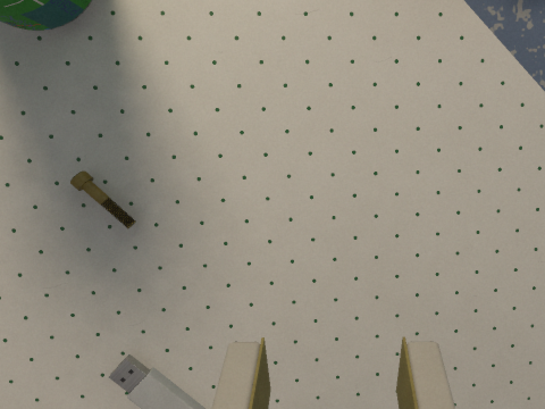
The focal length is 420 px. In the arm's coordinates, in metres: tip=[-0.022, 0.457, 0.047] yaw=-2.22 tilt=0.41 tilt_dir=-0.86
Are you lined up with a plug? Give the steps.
Plug: at (150, 387)
Spot straight below the gripper: (316, 271)
Gap right in the picture ≈ -0.075 m
Gap up in the picture ≈ -0.050 m
Picture right, in the arm's axes = (cos(yaw), sin(yaw)) = (cos(-2.22), sin(-2.22)) = (-0.605, -0.797)
Picture up, in the arm's axes = (-sin(yaw), cos(yaw)) = (0.797, -0.605)
Move = gap right × picture right + gap up × picture up = -0.075 × (-0.605, -0.797) + (-0.050) × (0.797, -0.605) = (0.006, 0.090) m
New position = tip + move = (-0.022, 0.457) + (0.006, 0.090) = (-0.016, 0.547) m
Distance to move = √(0.006² + 0.090²) = 0.090 m
Lined up (within 0.02 m)? 0.090 ≥ 0.02, so no
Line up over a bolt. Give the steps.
Bolt: at (101, 198)
Spot straight below the gripper: (316, 271)
Gap right in the picture ≈ -0.091 m
Gap up in the picture ≈ 0.037 m
Picture right, in the arm's axes = (cos(yaw), sin(yaw)) = (cos(-2.22), sin(-2.22)) = (-0.605, -0.797)
Picture up, in the arm's axes = (-sin(yaw), cos(yaw)) = (0.797, -0.605)
Move = gap right × picture right + gap up × picture up = -0.091 × (-0.605, -0.797) + 0.037 × (0.797, -0.605) = (0.085, 0.050) m
New position = tip + move = (-0.022, 0.457) + (0.085, 0.050) = (0.063, 0.507) m
Distance to move = √(0.085² + 0.050²) = 0.099 m
Lined up before the move (within 0.02 m)? 0.099 ≥ 0.02, so no
